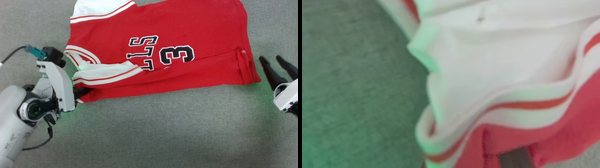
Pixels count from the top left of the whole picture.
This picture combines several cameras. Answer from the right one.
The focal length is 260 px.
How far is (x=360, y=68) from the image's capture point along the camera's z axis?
7.6 centimetres

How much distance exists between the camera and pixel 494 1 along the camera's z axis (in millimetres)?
76

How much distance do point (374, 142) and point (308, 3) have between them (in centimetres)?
4.2

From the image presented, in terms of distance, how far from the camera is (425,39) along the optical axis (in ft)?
0.23

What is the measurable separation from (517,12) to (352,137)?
0.06 m

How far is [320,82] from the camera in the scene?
7.4 centimetres

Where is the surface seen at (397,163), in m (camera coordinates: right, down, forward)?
(-0.016, 0.024, 0.085)

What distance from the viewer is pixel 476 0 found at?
7.5 cm

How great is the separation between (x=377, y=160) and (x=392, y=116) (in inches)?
0.54

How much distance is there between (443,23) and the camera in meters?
0.07

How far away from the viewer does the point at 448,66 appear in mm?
74

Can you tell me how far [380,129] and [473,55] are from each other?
0.04 m

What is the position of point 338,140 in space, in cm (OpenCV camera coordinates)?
(-3.1, 1.5, 7.9)

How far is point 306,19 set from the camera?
0.229ft

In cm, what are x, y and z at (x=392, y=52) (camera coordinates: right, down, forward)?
(-1.7, -0.9, 7.8)

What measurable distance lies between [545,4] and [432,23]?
0.129 feet

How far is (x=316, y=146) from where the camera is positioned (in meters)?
0.08
